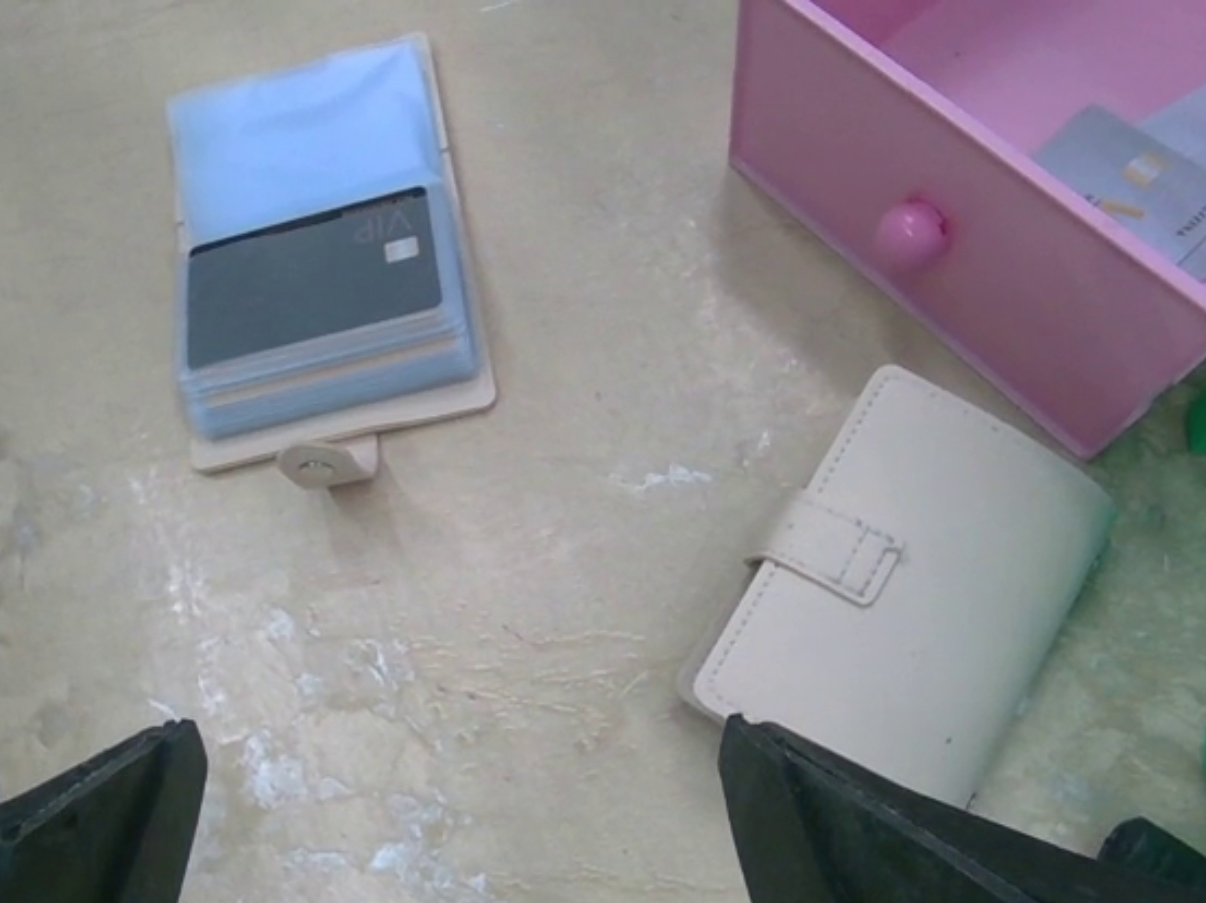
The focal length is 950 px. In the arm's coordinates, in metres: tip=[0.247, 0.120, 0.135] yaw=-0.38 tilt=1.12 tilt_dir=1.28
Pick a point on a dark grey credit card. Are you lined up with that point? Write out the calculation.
Dark grey credit card: at (326, 273)
Spot straight below the gripper: (544, 827)
Error right in the image ≈ -0.064 m
Error up in the image ≈ 0.173 m
Image right, in the arm's axes = (cos(yaw), sin(yaw)) = (cos(-0.38), sin(-0.38)) = (0.929, -0.371)
Image up, in the arm's axes = (-sin(yaw), cos(yaw)) = (0.371, 0.929)
Move = error right · image right + error up · image up = -0.064 · (0.929, -0.371) + 0.173 · (0.371, 0.929) = (0.005, 0.184) m
Goal = tip + move = (0.247, 0.120) + (0.005, 0.184) = (0.252, 0.304) m
Distance to move = √(0.005² + 0.184²) = 0.184 m
Lined up (within 0.02 m)? 0.184 ≥ 0.02, so no
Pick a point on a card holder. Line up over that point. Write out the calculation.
Card holder: at (923, 557)
Spot straight below the gripper: (544, 827)
Error right in the image ≈ 0.101 m
Error up in the image ≈ 0.060 m
Image right, in the arm's axes = (cos(yaw), sin(yaw)) = (cos(-0.38), sin(-0.38)) = (0.929, -0.371)
Image up, in the arm's axes = (-sin(yaw), cos(yaw)) = (0.371, 0.929)
Move = error right · image right + error up · image up = 0.101 · (0.929, -0.371) + 0.060 · (0.371, 0.929) = (0.116, 0.018) m
Goal = tip + move = (0.247, 0.120) + (0.116, 0.018) = (0.363, 0.138) m
Distance to move = √(0.116² + 0.018²) = 0.117 m
Lined up before moving (within 0.02 m)? 0.117 ≥ 0.02, so no
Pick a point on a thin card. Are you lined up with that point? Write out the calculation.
Thin card: at (1108, 162)
Spot straight below the gripper: (544, 827)
Error right in the image ≈ 0.183 m
Error up in the image ≈ 0.192 m
Image right, in the arm's axes = (cos(yaw), sin(yaw)) = (cos(-0.38), sin(-0.38)) = (0.929, -0.371)
Image up, in the arm's axes = (-sin(yaw), cos(yaw)) = (0.371, 0.929)
Move = error right · image right + error up · image up = 0.183 · (0.929, -0.371) + 0.192 · (0.371, 0.929) = (0.241, 0.110) m
Goal = tip + move = (0.247, 0.120) + (0.241, 0.110) = (0.488, 0.230) m
Distance to move = √(0.241² + 0.110²) = 0.265 m
Lined up (within 0.02 m)? 0.265 ≥ 0.02, so no
